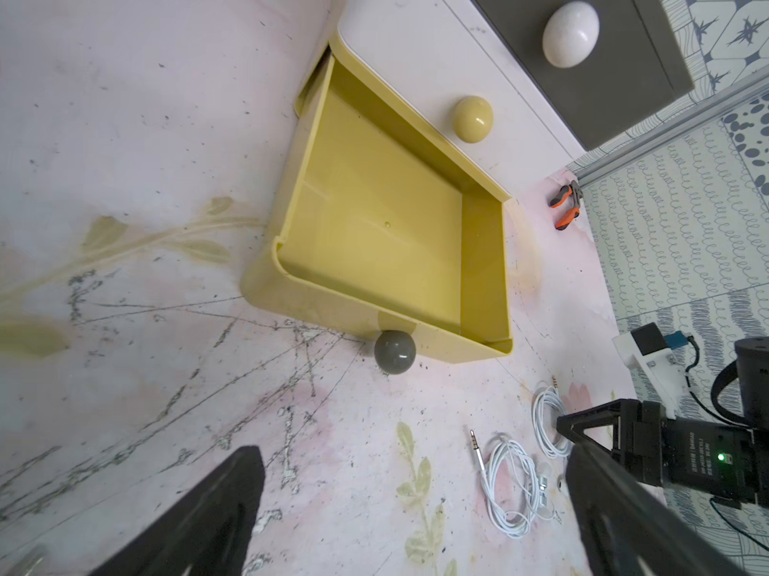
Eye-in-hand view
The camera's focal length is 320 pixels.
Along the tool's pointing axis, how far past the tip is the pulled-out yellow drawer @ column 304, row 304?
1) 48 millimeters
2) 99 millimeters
2
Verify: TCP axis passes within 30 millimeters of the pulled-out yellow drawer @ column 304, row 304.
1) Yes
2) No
2
